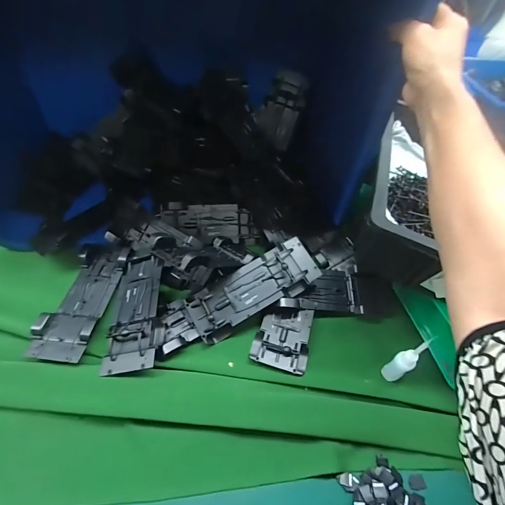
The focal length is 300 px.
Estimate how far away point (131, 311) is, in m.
0.411
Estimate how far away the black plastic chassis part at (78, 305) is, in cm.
44.3
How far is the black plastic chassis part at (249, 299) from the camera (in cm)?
44.4
